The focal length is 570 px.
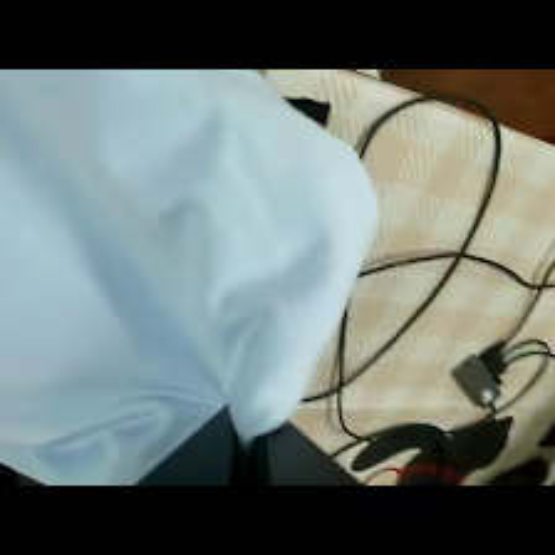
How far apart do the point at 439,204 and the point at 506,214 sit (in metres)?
0.089

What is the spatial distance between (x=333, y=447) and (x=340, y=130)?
1.111 feet

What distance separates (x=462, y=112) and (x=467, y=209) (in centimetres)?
9.1

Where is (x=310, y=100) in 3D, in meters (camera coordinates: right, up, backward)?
(0.046, 0.136, -0.370)

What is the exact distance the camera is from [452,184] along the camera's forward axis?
466 mm

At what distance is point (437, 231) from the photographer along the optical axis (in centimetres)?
48.9

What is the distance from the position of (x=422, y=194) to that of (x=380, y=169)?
0.054m

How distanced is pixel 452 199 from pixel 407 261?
0.062 m

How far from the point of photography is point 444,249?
1.649 ft

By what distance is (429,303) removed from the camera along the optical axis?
0.538m

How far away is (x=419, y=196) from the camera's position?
458mm

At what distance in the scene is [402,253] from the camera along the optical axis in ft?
1.594

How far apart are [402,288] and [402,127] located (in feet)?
0.500

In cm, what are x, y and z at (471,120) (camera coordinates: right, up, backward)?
(17.6, 14.4, -43.5)

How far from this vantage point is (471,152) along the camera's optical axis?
458 millimetres

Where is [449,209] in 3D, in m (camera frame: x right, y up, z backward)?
(0.176, 0.084, -0.480)

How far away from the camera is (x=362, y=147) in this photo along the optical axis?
40.9cm

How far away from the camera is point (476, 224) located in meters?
0.507
